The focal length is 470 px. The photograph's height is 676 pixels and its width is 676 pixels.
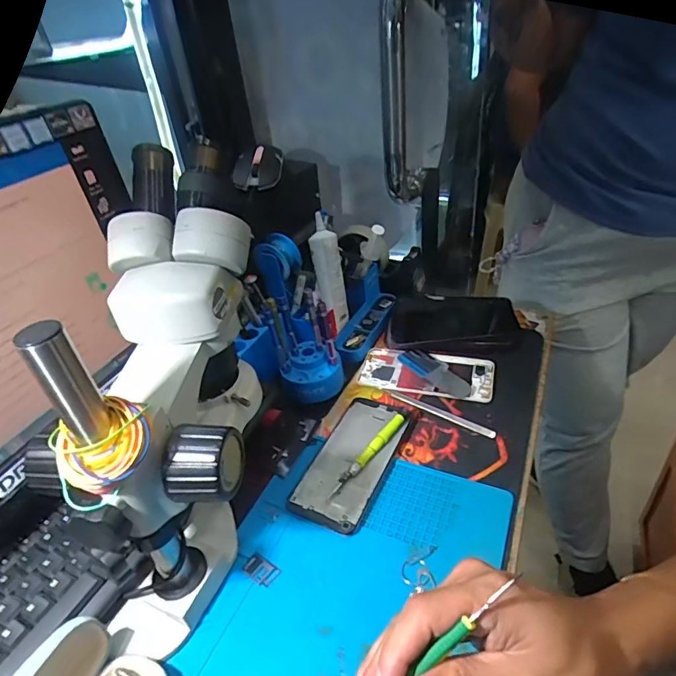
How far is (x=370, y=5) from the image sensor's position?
542 mm

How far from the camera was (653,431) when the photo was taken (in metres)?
1.294

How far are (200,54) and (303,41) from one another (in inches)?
6.17

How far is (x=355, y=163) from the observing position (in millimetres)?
727

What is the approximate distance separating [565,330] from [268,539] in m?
0.583

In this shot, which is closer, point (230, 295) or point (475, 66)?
point (230, 295)

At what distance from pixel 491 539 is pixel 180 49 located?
664 mm

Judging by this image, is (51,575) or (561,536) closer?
(51,575)

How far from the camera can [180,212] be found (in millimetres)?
375

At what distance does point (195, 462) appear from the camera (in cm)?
30.3

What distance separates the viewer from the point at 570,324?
29.91 inches

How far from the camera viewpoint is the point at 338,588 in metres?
0.395

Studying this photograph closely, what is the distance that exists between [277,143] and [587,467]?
2.665 feet

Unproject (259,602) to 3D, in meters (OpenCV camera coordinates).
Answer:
(-0.065, 0.219, 0.387)

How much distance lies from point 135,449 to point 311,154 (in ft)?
1.977

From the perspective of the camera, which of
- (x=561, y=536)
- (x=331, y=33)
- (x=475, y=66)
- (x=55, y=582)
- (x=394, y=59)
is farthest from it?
(x=475, y=66)

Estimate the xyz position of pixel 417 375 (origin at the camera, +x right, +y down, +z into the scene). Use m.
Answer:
(0.100, 0.048, 0.588)

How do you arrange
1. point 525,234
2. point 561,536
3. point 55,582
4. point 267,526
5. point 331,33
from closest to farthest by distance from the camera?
point 55,582, point 267,526, point 331,33, point 525,234, point 561,536

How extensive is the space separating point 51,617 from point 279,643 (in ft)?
0.552

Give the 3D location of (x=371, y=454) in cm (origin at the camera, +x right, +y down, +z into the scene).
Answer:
(3.5, 12.1, 48.2)

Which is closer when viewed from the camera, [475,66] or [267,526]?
[267,526]

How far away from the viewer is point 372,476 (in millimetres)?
469

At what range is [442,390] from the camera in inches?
22.08
